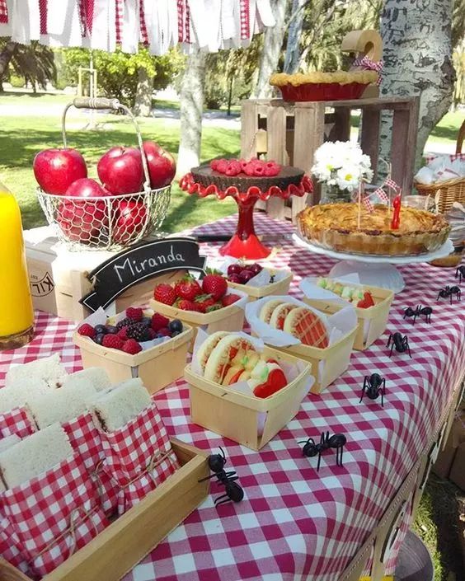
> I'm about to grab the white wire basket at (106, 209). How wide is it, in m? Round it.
0.2m
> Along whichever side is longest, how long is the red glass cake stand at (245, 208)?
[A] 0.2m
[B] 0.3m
[B] 0.3m
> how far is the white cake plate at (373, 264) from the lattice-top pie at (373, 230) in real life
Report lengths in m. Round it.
0.1m
